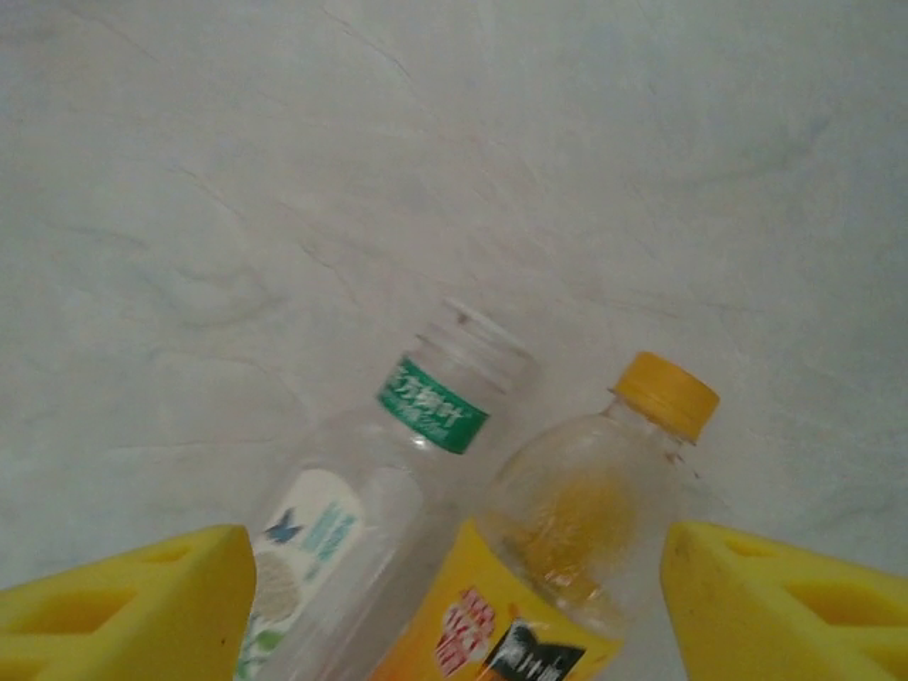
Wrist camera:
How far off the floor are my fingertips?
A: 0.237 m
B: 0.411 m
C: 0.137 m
C: 0.137 m

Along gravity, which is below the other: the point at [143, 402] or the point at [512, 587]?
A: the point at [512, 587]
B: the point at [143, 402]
B: the point at [143, 402]

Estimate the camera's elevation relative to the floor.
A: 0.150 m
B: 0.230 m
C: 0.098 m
B: 0.230 m

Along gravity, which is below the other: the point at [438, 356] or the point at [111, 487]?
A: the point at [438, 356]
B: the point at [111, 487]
B: the point at [111, 487]

